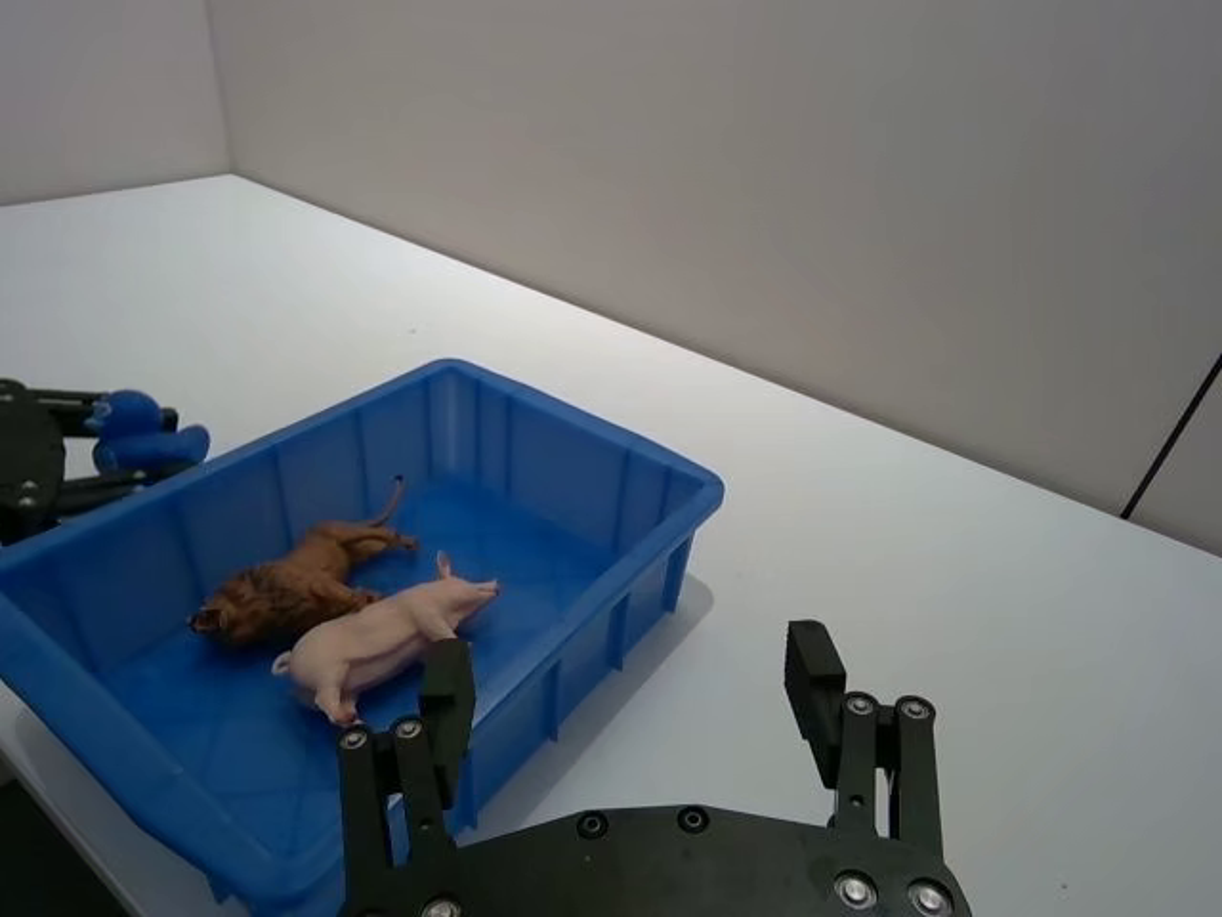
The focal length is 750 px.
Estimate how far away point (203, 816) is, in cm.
19.7
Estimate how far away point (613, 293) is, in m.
0.643
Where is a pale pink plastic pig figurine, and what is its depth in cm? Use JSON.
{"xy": [350, 654], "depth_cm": 29.2}
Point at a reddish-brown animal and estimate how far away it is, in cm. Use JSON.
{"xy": [277, 600], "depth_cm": 31.3}
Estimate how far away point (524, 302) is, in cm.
65.3
